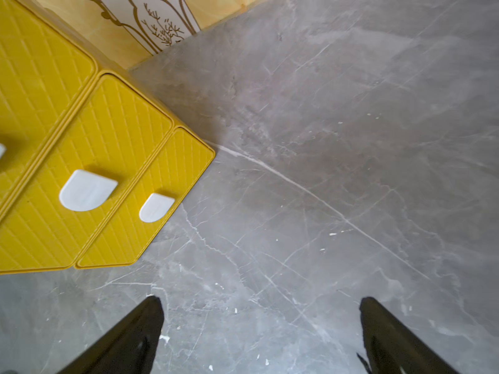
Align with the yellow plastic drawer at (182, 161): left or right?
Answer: left
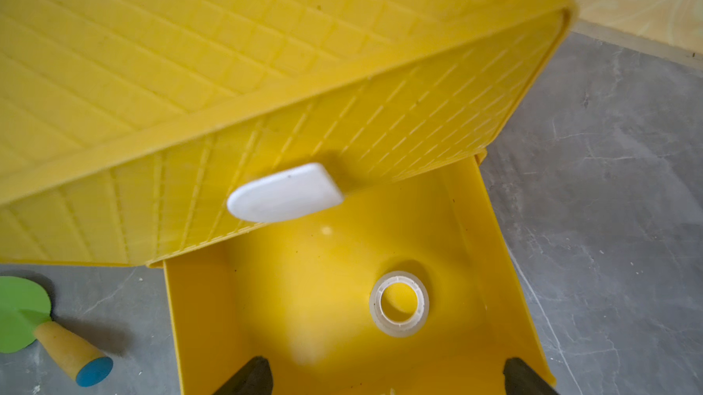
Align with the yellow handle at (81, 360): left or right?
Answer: left
